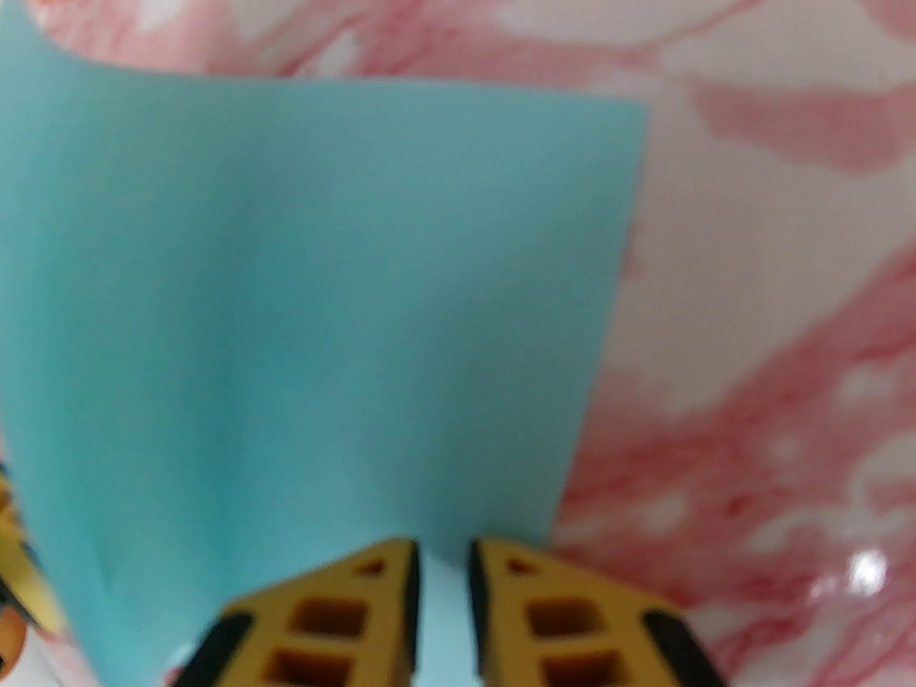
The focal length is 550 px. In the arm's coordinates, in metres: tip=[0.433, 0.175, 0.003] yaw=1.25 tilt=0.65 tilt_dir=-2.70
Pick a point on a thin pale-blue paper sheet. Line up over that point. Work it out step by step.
Thin pale-blue paper sheet: at (289, 325)
Going straight down, the gripper lands at: (471, 565)
Gap right in the image ≈ -0.041 m
Gap up in the image ≈ 0.044 m
Image right, in the arm's axes = (cos(yaw), sin(yaw)) = (cos(1.25), sin(1.25)) = (0.315, 0.949)
Image up, in the arm's axes = (-sin(yaw), cos(yaw)) = (-0.949, 0.315)
Move = gap right * image right + gap up * image up = -0.041 * (0.315, 0.949) + 0.044 * (-0.949, 0.315) = (-0.055, -0.025) m
Goal = tip + move = (0.433, 0.175) + (-0.055, -0.025) = (0.378, 0.150) m
Length of the move = sqrt((-0.055)^2 + (-0.025)^2) = 0.060 m
Already lined up (within 0.02 m)? 0.060 >= 0.02, so no
